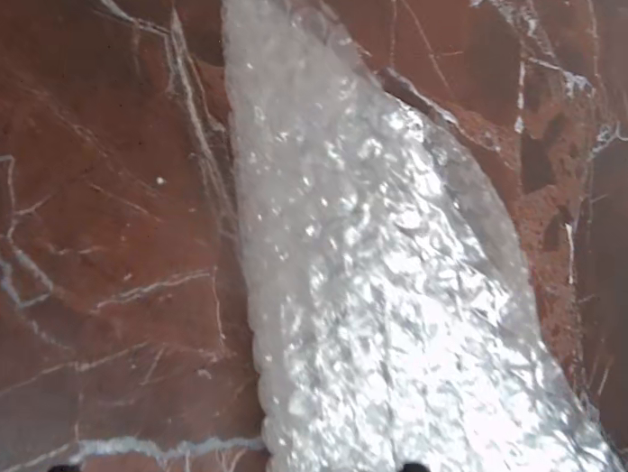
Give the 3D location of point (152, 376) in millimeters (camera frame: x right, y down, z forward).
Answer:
(-44, 35, 164)

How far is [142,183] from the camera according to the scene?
0.506 ft

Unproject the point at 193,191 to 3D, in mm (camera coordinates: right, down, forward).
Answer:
(-34, -12, 165)

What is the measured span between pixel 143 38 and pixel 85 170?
0.036 meters

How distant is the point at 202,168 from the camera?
0.166 m

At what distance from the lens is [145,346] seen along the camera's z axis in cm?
16.2

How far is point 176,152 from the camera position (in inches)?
6.28

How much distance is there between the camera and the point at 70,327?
0.484 feet

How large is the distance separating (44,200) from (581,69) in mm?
251

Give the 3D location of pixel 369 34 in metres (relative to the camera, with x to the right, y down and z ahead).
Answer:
(0.018, -0.064, 0.201)

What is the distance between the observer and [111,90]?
0.145 m

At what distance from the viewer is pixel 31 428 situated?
144mm

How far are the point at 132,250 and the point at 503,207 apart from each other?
161 millimetres

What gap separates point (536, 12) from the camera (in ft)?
0.865

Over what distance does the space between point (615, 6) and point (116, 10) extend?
0.858ft

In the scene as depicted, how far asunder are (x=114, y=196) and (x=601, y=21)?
255mm

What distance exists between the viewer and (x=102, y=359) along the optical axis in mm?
154
